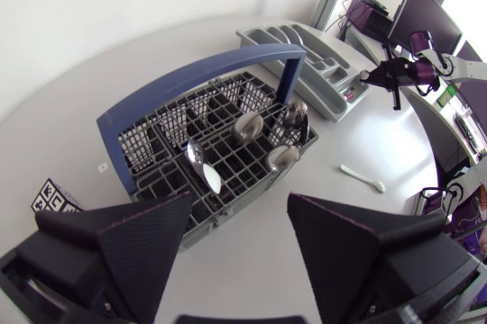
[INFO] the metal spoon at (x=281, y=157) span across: 35 millimeters
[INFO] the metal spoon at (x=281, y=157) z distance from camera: 208 millimeters
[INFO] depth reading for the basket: 235 millimeters
